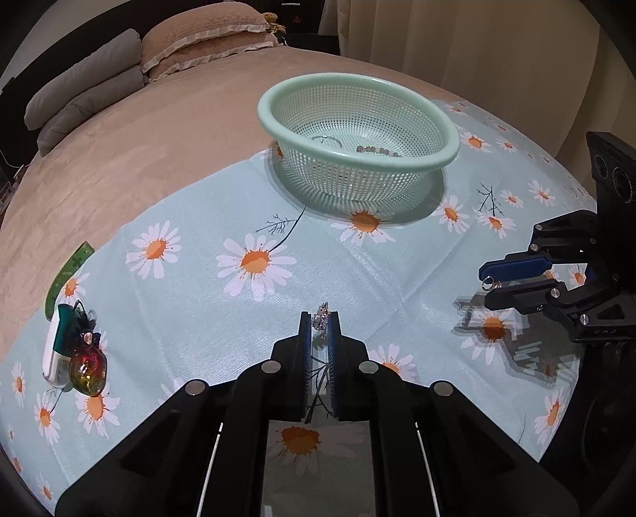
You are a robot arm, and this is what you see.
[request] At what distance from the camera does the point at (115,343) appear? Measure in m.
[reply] 0.145 m
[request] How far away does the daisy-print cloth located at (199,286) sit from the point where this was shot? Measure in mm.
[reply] 172 mm
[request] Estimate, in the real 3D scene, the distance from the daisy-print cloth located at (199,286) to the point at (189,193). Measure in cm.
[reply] 11.3 cm
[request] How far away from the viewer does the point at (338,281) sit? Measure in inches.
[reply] 7.3 in
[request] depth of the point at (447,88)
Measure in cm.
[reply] 89.5 cm
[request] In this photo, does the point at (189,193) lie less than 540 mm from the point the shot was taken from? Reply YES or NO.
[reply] YES
